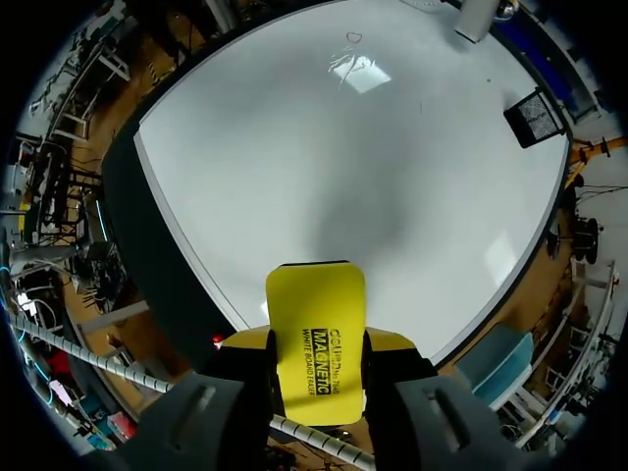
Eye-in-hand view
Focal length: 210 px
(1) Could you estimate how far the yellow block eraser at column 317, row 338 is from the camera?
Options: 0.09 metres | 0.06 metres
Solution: 0.09 metres
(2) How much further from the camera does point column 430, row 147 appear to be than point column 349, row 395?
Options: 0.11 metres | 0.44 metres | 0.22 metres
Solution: 0.11 metres
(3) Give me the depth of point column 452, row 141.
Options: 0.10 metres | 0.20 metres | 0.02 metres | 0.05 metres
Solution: 0.20 metres
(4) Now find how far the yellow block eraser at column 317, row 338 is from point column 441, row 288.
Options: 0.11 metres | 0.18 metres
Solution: 0.18 metres
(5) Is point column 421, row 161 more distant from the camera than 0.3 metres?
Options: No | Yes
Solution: No
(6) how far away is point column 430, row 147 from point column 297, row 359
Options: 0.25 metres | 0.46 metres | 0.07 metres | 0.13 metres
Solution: 0.25 metres
